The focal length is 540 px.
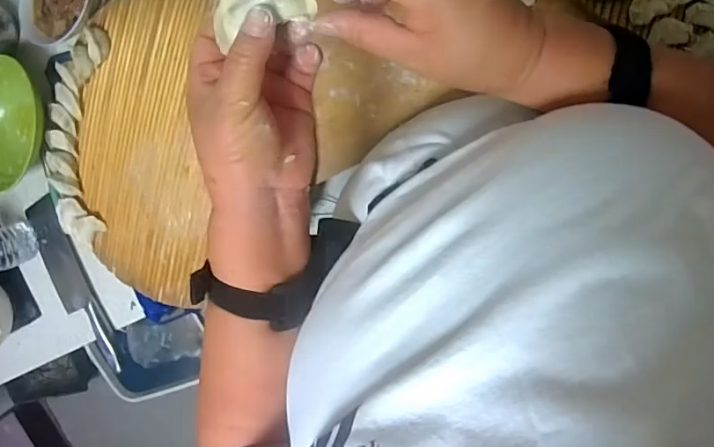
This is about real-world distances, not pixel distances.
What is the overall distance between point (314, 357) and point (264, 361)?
0.294ft

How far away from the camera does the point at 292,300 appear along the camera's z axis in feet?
1.128

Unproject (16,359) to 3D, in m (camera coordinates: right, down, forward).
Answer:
(-0.620, 0.245, 0.826)

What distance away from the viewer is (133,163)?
2.098 feet

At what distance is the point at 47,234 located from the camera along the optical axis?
762 millimetres

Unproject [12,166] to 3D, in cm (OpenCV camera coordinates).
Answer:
(-51.2, -9.0, 68.7)

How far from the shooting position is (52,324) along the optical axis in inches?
30.82

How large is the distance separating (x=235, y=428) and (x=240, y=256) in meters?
0.127

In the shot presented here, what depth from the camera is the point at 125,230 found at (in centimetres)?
67.3

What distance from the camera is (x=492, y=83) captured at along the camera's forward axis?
0.940 feet

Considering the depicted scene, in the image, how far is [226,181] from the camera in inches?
12.16

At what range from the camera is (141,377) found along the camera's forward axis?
873 millimetres

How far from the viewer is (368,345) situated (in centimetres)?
24.1

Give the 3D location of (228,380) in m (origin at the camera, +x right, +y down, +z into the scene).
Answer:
(-0.088, 0.107, 0.353)
